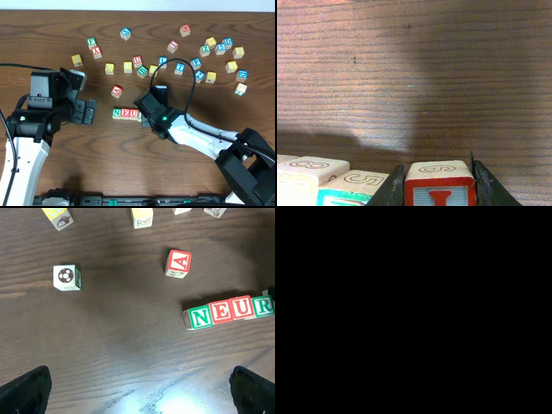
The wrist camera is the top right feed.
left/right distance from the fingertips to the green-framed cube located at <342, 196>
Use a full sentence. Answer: The left/right displacement of the green-framed cube located at <342, 196> relative to the tool tip is 4.1 cm to the left.
